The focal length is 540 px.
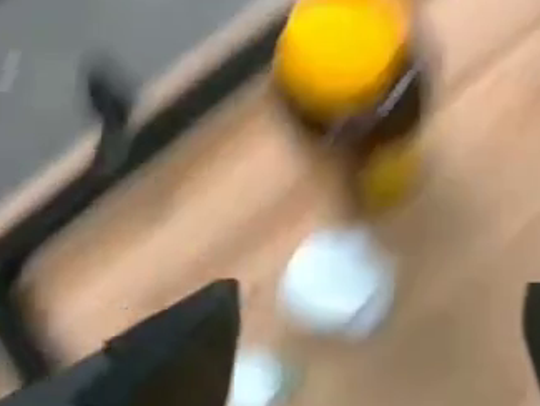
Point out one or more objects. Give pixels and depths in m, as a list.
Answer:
- small white bottle (336, 280): 0.229 m

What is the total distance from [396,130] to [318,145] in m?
0.04

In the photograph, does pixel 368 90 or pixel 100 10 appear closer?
pixel 368 90

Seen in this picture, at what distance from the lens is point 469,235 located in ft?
0.96

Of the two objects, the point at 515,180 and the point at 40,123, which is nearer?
the point at 515,180

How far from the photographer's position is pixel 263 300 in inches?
12.27

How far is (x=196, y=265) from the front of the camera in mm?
328

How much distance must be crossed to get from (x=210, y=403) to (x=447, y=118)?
26.5 cm

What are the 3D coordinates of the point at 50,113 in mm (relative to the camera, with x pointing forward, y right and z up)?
(1381, -521, 213)

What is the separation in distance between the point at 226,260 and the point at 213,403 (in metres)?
0.23

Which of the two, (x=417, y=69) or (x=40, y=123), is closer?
(x=417, y=69)

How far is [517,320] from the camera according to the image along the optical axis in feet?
0.89

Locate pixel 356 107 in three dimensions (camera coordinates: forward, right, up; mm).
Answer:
(209, 34, 37)

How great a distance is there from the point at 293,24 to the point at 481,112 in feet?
0.49

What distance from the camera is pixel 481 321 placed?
277mm

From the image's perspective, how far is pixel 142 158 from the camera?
35.4 cm

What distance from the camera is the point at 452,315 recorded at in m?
0.28

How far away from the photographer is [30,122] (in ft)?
4.56
